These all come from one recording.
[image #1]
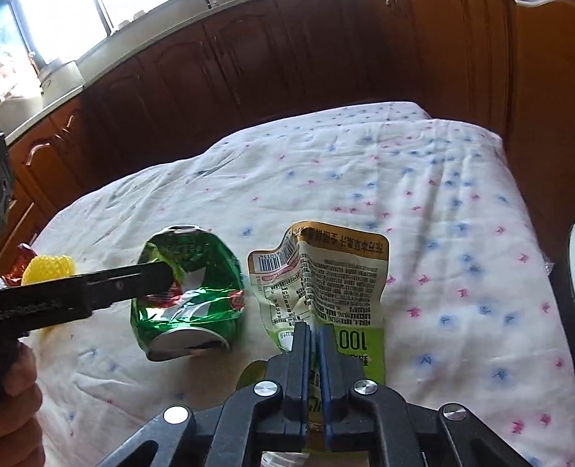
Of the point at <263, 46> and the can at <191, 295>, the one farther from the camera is the point at <263, 46>.
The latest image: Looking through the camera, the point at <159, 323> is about 14.4 cm away.
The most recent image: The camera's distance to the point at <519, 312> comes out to 11.3 cm.
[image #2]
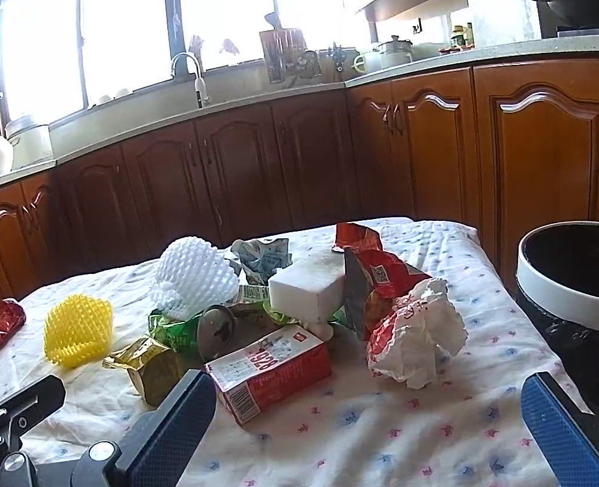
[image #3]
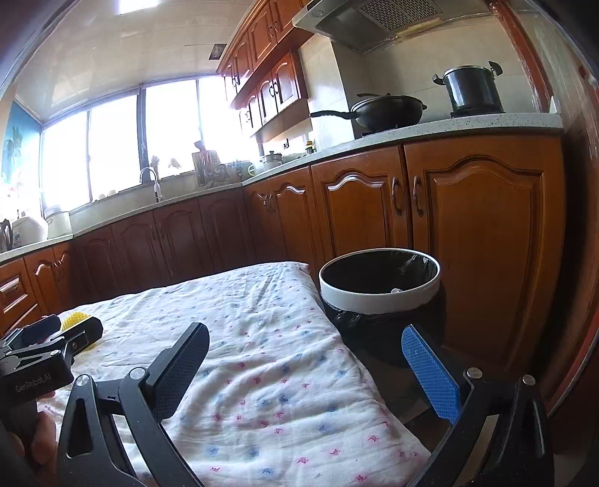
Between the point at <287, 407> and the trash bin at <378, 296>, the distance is 16.7 cm.
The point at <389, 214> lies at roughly 66.4 cm from the camera.
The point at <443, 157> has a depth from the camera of 45.8 cm.
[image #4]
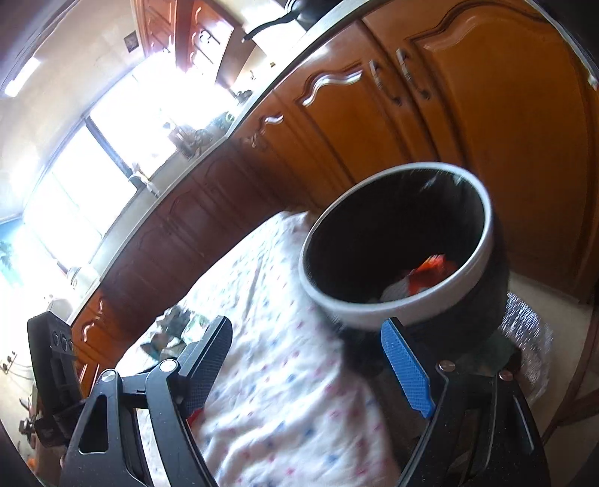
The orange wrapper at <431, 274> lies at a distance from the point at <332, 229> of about 13.2 cm.
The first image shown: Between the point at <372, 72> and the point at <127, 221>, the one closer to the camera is the point at <127, 221>.
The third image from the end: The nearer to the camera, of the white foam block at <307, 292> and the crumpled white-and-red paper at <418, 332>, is the crumpled white-and-red paper.
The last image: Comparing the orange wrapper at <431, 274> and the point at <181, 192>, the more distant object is the point at <181, 192>.
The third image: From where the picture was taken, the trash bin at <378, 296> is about 27.0 cm away.
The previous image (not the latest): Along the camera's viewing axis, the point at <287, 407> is 16.7 cm out.
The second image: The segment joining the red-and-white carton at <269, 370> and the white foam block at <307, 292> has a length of 6.3 cm.
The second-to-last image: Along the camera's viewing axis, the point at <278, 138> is 207.6 cm out.
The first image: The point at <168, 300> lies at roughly 16.4 cm from the camera.
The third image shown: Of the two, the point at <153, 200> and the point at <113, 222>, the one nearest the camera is the point at <113, 222>.
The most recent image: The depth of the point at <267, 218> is 167.9 cm.
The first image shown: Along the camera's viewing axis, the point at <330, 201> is 22.6 cm out.
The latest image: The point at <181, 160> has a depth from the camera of 163.7 cm.
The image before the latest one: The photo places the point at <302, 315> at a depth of 30.6 cm.
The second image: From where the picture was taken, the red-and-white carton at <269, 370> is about 24.1 cm away.
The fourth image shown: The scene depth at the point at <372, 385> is 17.0 cm.
